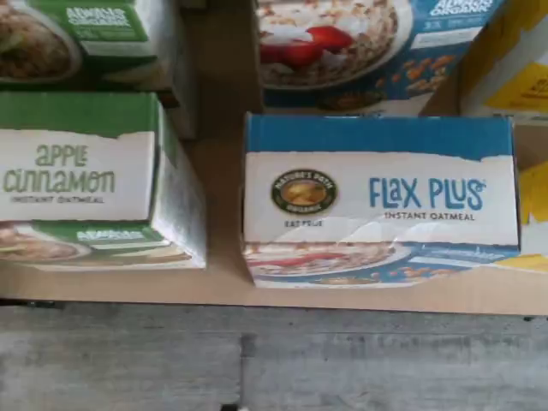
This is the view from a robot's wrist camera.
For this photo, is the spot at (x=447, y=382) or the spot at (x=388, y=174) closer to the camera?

The spot at (x=388, y=174).

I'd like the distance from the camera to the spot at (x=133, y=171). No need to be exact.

9 inches.

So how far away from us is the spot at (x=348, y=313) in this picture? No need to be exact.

20 inches.

